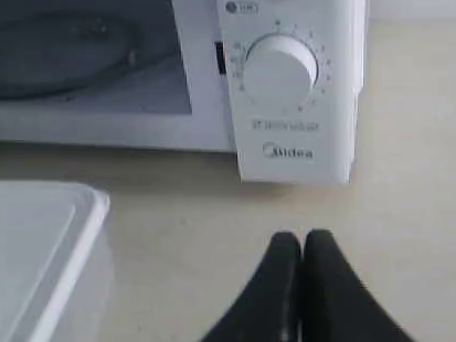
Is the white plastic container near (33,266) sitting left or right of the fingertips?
left

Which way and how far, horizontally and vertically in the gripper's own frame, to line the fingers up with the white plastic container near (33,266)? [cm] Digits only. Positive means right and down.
-14.3, 10.1

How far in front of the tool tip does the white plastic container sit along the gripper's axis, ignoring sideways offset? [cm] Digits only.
14.9

